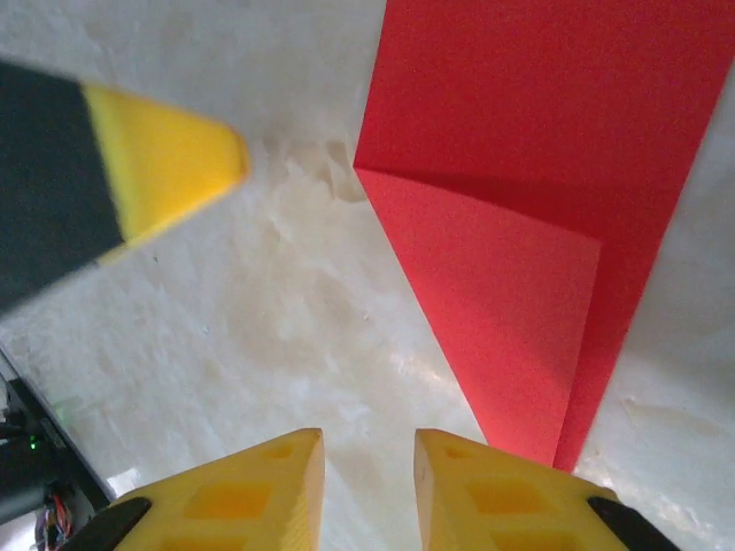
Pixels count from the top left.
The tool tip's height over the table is 5.9 centimetres.
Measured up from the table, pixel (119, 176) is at 8.3 centimetres.
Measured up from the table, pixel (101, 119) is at 8.5 centimetres.
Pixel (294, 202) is 0.0 centimetres above the table.
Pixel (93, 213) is 8.7 centimetres above the table.
